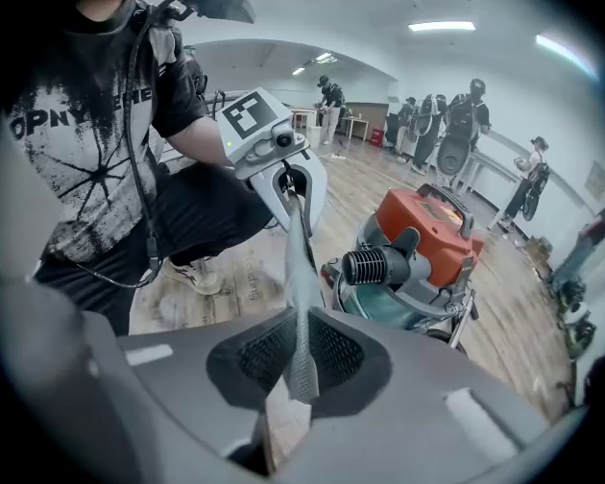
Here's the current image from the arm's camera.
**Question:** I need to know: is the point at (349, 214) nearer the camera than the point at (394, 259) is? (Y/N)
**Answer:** N

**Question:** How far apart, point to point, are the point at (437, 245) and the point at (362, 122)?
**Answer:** approximately 6.183 meters

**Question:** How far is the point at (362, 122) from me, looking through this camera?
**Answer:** approximately 4.113 meters

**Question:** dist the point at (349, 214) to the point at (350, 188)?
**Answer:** approximately 0.448 meters

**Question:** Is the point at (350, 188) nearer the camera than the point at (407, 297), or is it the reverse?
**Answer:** the point at (407, 297)

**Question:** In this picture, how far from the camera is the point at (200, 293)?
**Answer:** approximately 0.521 meters

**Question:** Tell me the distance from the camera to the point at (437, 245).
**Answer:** approximately 0.172 meters

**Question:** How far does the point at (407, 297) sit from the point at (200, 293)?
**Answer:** approximately 0.695 meters

